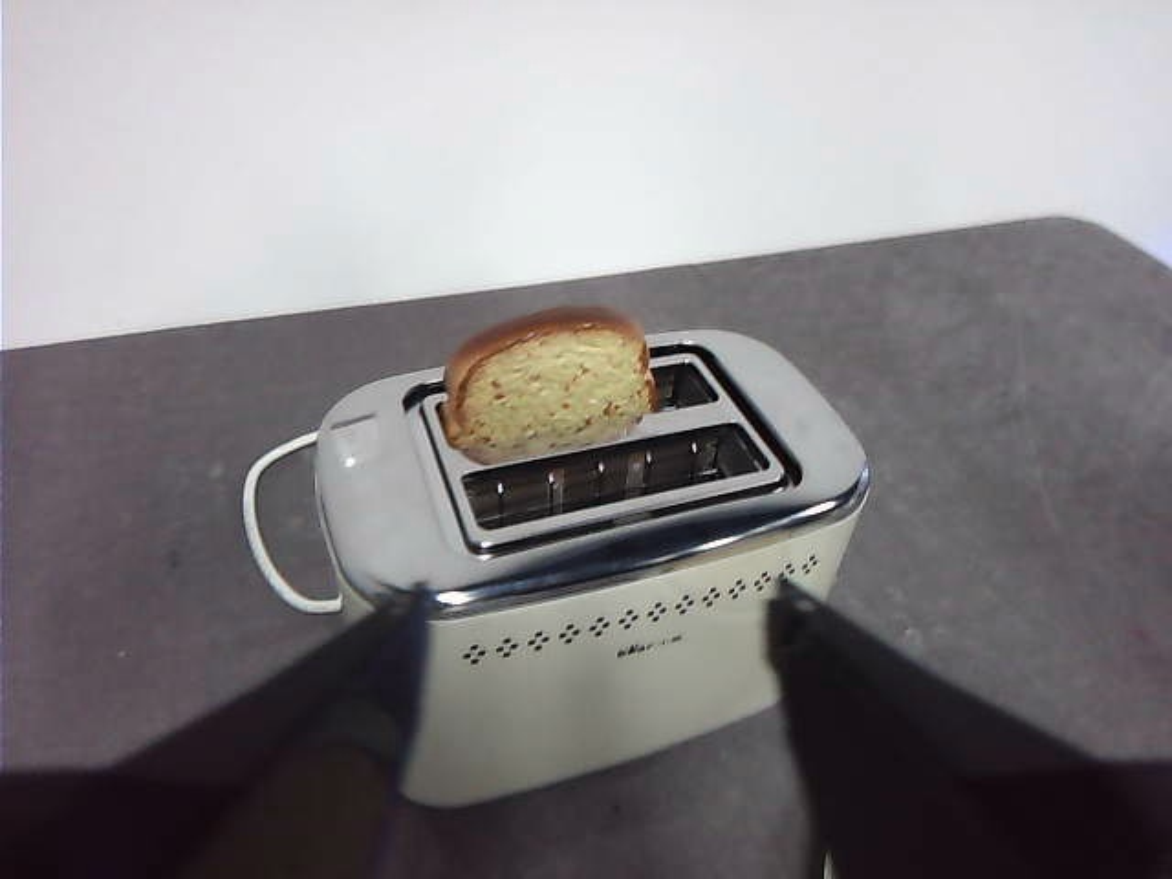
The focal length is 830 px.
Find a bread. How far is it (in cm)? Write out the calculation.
Location: (552, 379)
Edge pixels: (445, 403), (647, 360)
Span in pixels = √((647 − 445)² + (403 − 360)²) = 207 px
Real span ≈ 10.0 cm
Distance = focal length × real span / span in pixels = 830 × 10.0 / 207 = 40.1 cm
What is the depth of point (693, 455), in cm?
41.3
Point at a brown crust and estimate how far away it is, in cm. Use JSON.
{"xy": [568, 319], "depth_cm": 38.7}
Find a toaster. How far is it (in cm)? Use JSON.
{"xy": [596, 581], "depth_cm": 33.7}
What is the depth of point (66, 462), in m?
0.622
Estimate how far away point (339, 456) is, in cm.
37.9
